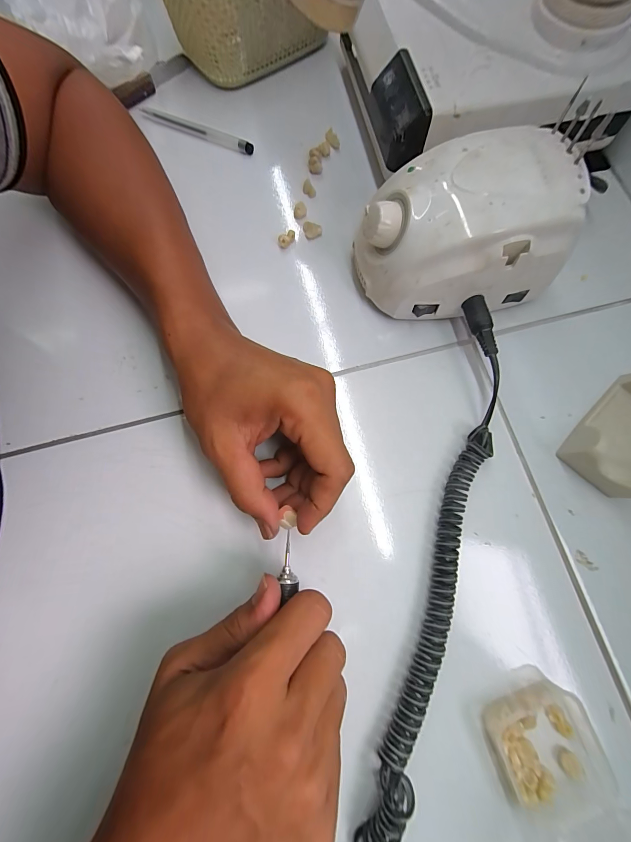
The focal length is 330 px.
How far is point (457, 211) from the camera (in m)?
0.200
